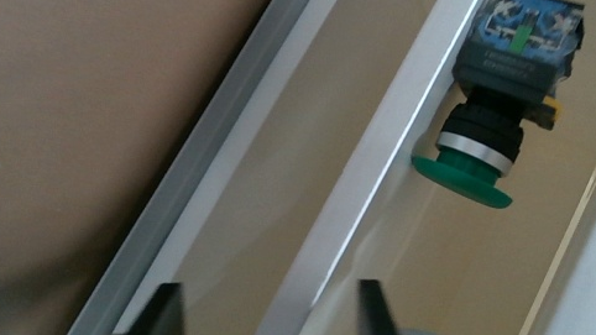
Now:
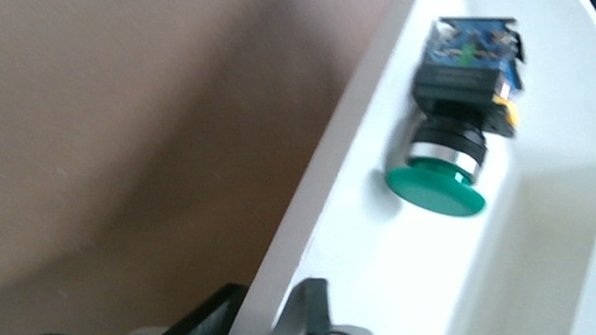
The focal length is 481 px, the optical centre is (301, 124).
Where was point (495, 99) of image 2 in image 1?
moved
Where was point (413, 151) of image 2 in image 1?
moved
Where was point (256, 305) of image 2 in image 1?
moved
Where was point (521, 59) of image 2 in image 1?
moved
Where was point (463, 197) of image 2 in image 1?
moved
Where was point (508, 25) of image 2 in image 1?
moved
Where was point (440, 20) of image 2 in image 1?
moved
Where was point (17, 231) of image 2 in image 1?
out of view
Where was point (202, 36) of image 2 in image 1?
out of view
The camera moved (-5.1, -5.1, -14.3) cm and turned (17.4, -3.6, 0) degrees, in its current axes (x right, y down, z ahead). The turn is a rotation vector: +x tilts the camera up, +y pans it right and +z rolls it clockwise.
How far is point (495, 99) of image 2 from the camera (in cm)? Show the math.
Same point in image 1: it moved, so can't triangulate
Estimated depth ≈ 17.5 cm
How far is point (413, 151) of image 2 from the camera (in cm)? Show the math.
Same point in image 1: it moved, so can't triangulate
Estimated depth ≈ 18.6 cm
